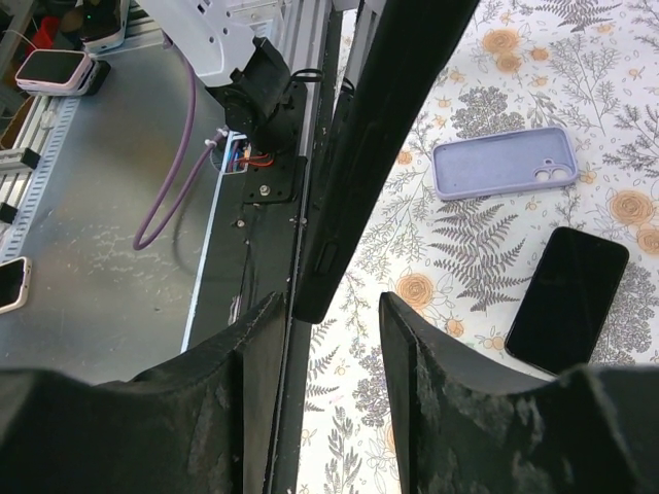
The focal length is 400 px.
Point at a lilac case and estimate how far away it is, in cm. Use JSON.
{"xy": [520, 160], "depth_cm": 46.0}
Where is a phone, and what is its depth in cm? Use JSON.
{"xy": [552, 337], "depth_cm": 38.0}
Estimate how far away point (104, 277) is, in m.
0.560
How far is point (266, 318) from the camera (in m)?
0.116
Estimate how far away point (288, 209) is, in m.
0.521
